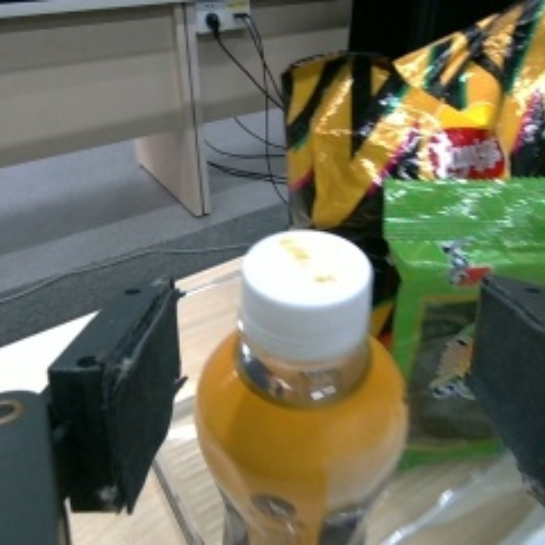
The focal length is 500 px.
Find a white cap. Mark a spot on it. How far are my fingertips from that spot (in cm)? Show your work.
Where the fingertips would meet: at (330, 305), depth: about 11.4 cm
White cap: at (307, 269), depth: about 11.1 cm
Ahead = object depth - fingertip depth = 11.1 - 11.4 = -0.3 cm
Right of the fingertips: about -0.5 cm
Down from the fingertips: about -0.8 cm
Distance = sqrt(ahead^2 + right^2 + down^2) = sqrt((-0.3)^2 + (-0.5)^2 + (-0.8)^2) = 1.0 cm
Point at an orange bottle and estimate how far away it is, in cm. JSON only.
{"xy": [300, 400], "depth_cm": 11.5}
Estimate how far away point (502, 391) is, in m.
0.091
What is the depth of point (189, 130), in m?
1.497
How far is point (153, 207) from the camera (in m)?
1.745
